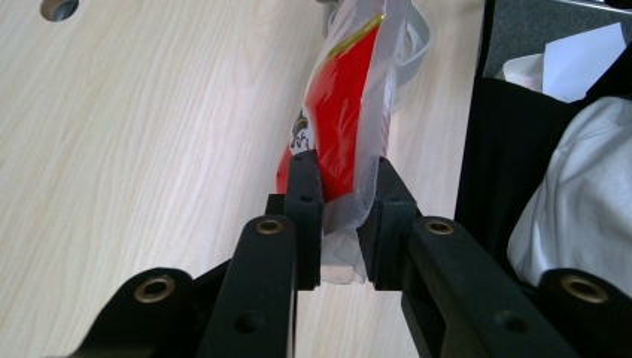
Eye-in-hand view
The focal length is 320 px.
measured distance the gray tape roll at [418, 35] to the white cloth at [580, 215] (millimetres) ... 234
